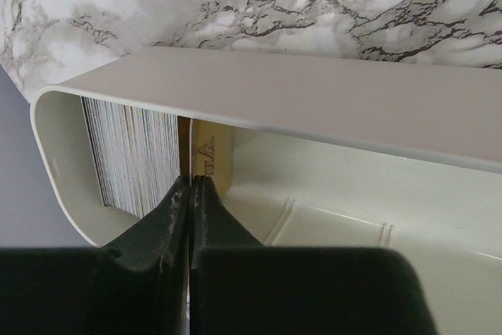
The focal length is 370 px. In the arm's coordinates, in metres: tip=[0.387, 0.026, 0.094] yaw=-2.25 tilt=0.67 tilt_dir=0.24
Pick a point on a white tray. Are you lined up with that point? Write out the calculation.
White tray: pixel (359, 107)
Spot straight below the gripper: (270, 117)
Error right in the picture ≈ 0.052 m
Error up in the picture ≈ 0.038 m
Picture right, in the arm's axes = (cos(yaw), sin(yaw)) = (cos(-2.25), sin(-2.25)) = (-0.628, -0.778)
Picture up, in the arm's axes = (-sin(yaw), cos(yaw)) = (0.778, -0.628)
Move = error right · picture right + error up · picture up = 0.052 · (-0.628, -0.778) + 0.038 · (0.778, -0.628) = (-0.003, -0.064) m
New position = tip + move = (0.387, 0.026) + (-0.003, -0.064) = (0.384, -0.038) m
Distance to move = √((-0.003)² + (-0.064)²) = 0.064 m
Lined up (within 0.02 m)? 0.064 ≥ 0.02, so no
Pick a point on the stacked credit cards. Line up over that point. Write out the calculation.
Stacked credit cards: pixel (130, 150)
Spot straight below the gripper: (270, 117)
Error right in the picture ≈ -0.053 m
Error up in the picture ≈ -0.009 m
Picture right, in the arm's axes = (cos(yaw), sin(yaw)) = (cos(-2.25), sin(-2.25)) = (-0.628, -0.778)
Picture up, in the arm's axes = (-sin(yaw), cos(yaw)) = (0.778, -0.628)
Move = error right · picture right + error up · picture up = -0.053 · (-0.628, -0.778) + (-0.009) · (0.778, -0.628) = (0.026, 0.047) m
New position = tip + move = (0.387, 0.026) + (0.026, 0.047) = (0.413, 0.073) m
Distance to move = √(0.026² + 0.047²) = 0.054 m
Lined up before moving (within 0.02 m)? 0.054 ≥ 0.02, so no
